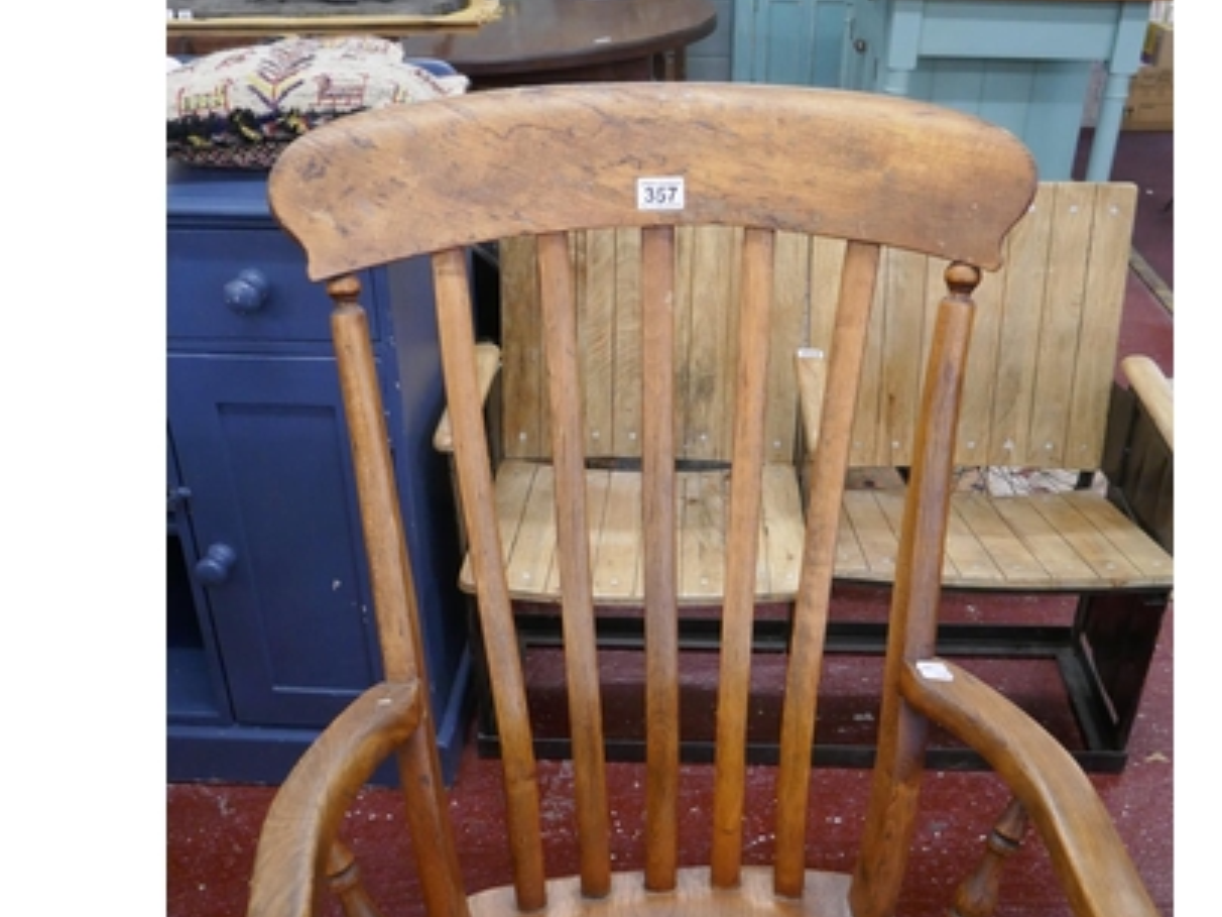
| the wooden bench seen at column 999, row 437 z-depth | 2210 mm |
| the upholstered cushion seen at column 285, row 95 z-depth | 1791 mm |
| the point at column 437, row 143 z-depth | 1352 mm |
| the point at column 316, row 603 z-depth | 2030 mm |
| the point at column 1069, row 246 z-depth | 2119 mm |
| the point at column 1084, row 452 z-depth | 2212 mm |
